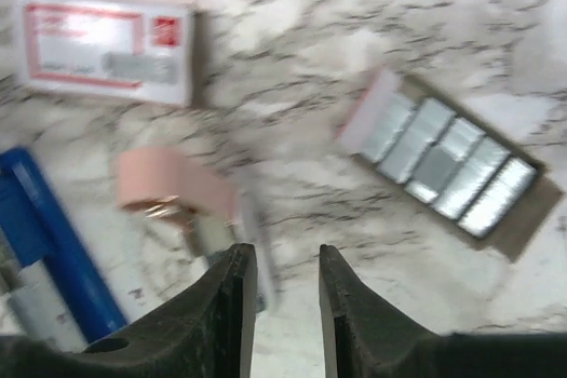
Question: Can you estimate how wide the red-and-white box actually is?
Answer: About 1.4 inches

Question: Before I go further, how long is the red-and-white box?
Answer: About 2.7 inches

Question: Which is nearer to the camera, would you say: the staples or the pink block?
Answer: The pink block

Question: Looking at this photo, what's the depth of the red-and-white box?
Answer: About 6.9 inches

